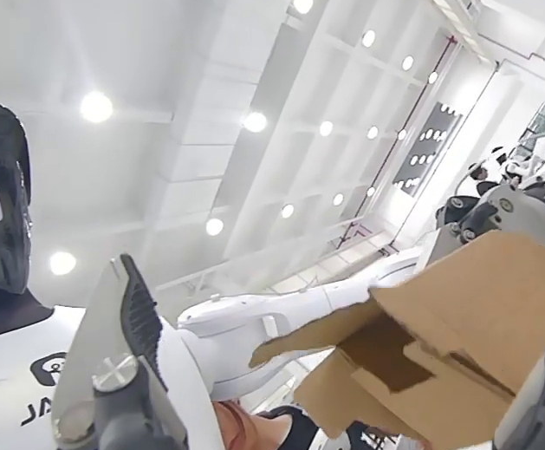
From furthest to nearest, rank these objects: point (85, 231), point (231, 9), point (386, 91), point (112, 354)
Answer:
point (386, 91), point (85, 231), point (231, 9), point (112, 354)

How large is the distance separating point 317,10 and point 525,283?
561.0 centimetres

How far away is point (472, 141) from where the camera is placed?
6.362 m

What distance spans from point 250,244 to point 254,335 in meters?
6.158

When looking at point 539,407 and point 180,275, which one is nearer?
point 539,407

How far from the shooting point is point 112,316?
0.354ft

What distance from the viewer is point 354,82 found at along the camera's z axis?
6.347m

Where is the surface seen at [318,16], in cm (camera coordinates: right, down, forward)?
(50.8, -257.0, 511.1)

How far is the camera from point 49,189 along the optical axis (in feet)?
15.416

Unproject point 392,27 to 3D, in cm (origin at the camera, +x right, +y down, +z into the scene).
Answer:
(176.7, -306.7, 618.7)

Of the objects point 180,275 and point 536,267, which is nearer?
point 536,267

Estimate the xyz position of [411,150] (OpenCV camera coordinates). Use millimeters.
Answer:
(2352, -1337, 7125)

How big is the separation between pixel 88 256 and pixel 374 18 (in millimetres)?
4914

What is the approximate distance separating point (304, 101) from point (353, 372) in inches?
235.91

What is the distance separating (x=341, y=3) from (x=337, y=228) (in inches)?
143.49

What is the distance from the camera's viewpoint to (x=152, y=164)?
17.112ft

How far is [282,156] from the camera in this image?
20.314 ft

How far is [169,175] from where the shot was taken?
509.8 centimetres

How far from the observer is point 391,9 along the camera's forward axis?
598.9 cm

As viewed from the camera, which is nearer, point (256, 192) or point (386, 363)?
point (386, 363)

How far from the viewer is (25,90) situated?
419.6 cm

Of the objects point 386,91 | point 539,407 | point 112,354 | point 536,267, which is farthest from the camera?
point 386,91

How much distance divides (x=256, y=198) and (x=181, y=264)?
1.365 m
